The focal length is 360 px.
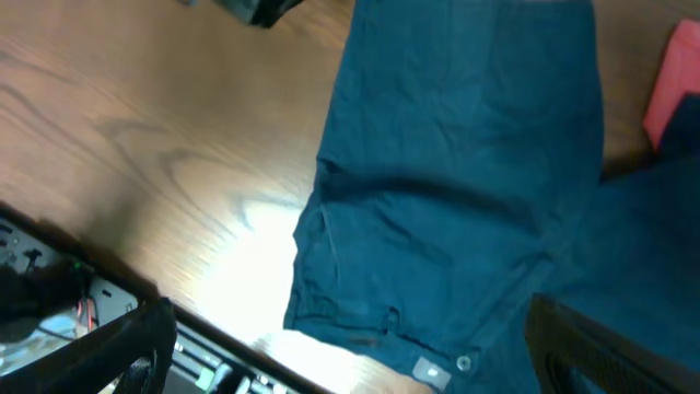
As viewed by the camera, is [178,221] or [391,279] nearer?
[391,279]

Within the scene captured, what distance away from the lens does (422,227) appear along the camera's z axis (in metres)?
0.378

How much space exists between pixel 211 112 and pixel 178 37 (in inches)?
4.24

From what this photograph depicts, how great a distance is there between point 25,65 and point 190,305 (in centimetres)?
40.4

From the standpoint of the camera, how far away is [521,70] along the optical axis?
0.392 m

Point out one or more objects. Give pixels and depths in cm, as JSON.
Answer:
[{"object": "navy garment", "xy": [459, 187], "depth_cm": 39.6}]

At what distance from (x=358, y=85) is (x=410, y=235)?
0.186m

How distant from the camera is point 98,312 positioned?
1.478ft

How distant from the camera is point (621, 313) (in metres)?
0.349

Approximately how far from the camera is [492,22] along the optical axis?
0.401 m

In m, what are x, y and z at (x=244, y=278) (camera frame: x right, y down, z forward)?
(-0.131, 0.106, 0.454)

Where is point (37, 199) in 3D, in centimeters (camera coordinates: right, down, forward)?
(-43.1, 0.6, 49.0)

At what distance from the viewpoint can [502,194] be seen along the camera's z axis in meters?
0.381

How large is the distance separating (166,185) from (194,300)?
0.155m

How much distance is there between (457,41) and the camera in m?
0.406

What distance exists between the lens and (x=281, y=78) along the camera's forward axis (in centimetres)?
44.0

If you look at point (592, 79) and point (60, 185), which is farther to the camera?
point (60, 185)
